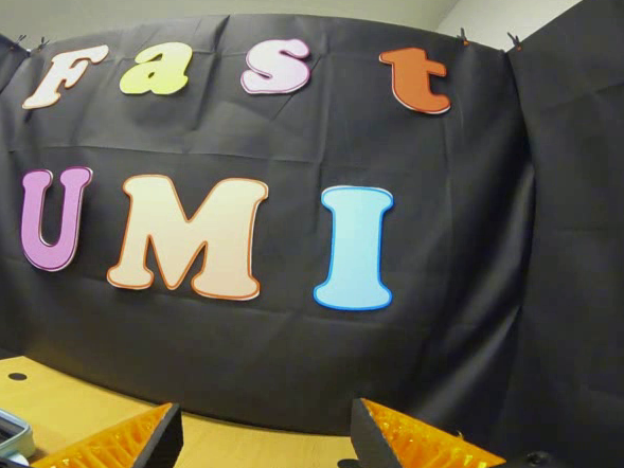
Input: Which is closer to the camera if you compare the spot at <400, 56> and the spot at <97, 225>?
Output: That would be the spot at <97, 225>.
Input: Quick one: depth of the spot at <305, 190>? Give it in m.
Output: Depth: 0.766 m.
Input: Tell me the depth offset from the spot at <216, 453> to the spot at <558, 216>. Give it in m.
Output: Around 0.151 m, I think.
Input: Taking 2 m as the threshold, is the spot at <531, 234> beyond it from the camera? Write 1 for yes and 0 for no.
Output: 0
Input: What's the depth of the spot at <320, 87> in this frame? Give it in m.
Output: 0.831 m or so.
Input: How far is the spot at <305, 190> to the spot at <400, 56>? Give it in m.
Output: About 0.579 m apart.
